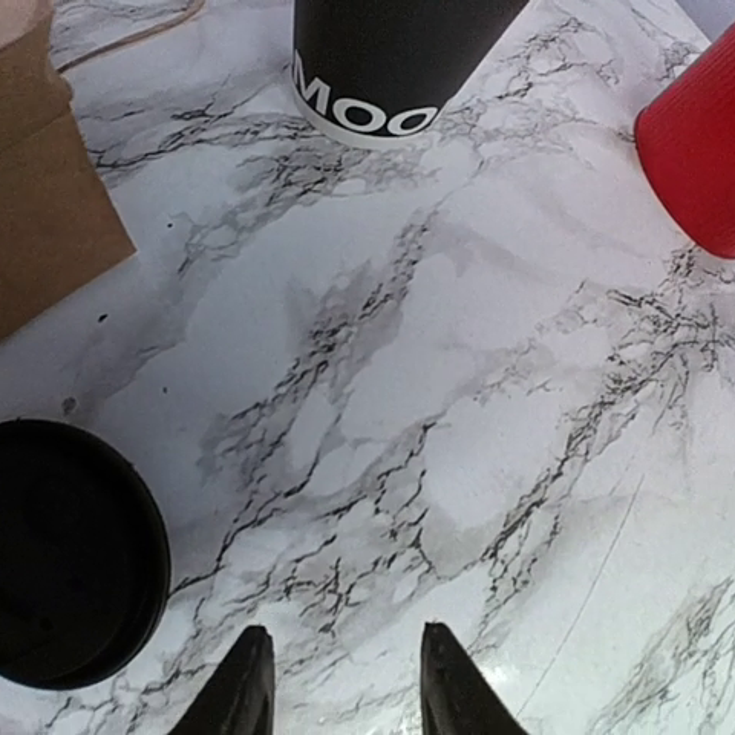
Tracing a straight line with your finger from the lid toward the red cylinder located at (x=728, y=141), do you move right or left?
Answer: right
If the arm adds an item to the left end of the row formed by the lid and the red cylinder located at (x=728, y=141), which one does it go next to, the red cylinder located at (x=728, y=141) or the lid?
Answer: the lid
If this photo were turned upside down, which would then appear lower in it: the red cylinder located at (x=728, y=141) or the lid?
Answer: the red cylinder
